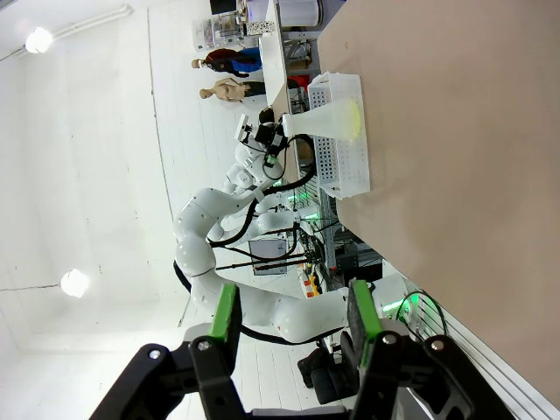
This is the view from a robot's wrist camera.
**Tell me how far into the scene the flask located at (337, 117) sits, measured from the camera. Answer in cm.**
65.6 cm.

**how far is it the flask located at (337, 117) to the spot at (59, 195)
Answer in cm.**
469.4 cm.

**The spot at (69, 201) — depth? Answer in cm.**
394.1 cm.

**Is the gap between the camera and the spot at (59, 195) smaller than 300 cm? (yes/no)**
No.

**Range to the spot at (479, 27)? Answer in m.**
0.267 m.

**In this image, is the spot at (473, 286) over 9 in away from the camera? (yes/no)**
Yes.

